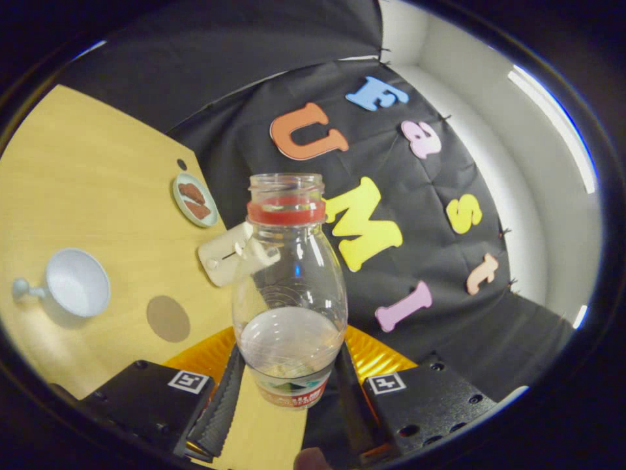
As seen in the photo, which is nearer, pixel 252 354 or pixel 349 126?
pixel 252 354

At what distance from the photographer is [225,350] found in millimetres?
95

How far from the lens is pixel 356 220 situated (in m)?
0.89

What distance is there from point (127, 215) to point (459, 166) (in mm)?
1538

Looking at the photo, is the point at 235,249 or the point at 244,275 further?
the point at 235,249

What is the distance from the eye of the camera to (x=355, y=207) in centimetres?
89.9

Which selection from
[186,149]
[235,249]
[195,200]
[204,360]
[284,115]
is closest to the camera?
[204,360]

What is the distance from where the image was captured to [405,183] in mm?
959

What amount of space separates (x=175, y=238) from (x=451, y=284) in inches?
48.43

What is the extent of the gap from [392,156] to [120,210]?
1102 mm

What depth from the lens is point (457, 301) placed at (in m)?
0.94

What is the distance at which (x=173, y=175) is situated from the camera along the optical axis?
569 mm

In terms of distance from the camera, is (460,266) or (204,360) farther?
(460,266)

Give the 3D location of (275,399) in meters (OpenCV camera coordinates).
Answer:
(-0.021, 0.128, 0.101)

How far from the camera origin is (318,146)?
2.953ft

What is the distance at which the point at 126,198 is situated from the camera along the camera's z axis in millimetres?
338

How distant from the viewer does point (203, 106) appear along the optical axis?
2.563ft

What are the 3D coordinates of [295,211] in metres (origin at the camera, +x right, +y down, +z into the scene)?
(-0.007, -0.011, 0.083)

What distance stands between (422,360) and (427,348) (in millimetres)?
85

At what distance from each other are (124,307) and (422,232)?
1115 millimetres

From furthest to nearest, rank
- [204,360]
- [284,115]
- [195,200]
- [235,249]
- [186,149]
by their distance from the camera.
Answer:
[284,115], [186,149], [195,200], [235,249], [204,360]

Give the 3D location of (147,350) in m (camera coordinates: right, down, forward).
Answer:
(-0.256, 0.210, 0.210)

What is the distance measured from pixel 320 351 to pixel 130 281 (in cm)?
36.6
